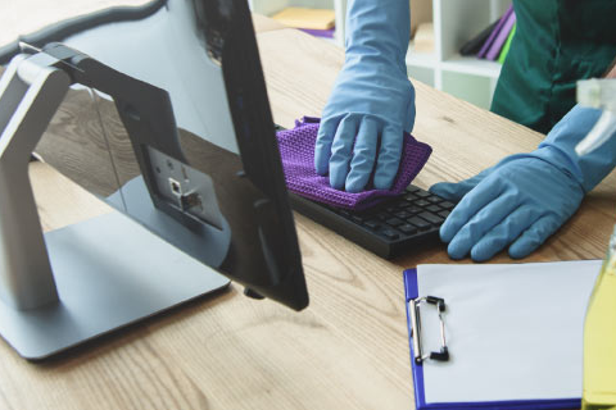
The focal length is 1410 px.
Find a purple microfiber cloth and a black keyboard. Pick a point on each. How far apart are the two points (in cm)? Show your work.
Purple microfiber cloth: pixel (321, 186), depth ≈ 139.9 cm
Black keyboard: pixel (384, 221), depth ≈ 135.0 cm
Difference in the image plane ≈ 7.0 cm
Depth difference = 139.9 − 135.0 = 4.9 cm
Distance = √(difference in the image plane² + depth difference²) = √(7.0² + 4.9²) = 8.5 cm
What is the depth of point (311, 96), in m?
1.739
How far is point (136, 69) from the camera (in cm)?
109.9
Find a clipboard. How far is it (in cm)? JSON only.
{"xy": [569, 308], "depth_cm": 121.5}
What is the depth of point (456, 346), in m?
1.168
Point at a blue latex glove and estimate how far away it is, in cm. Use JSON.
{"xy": [368, 87], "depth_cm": 158.0}
